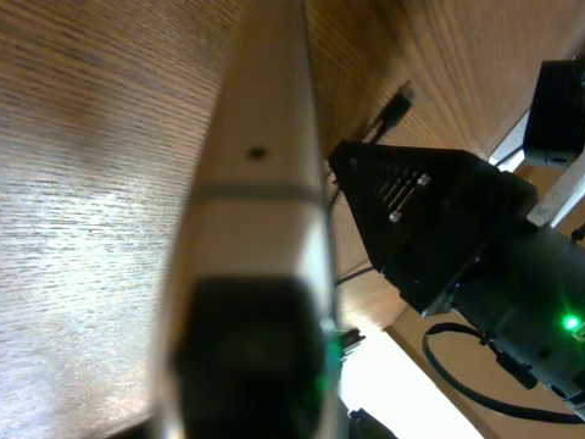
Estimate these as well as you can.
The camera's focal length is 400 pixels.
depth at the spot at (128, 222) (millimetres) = 159
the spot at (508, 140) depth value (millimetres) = 503
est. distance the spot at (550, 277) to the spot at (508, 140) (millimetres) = 404
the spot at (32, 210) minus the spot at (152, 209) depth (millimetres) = -37
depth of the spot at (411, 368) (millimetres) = 967
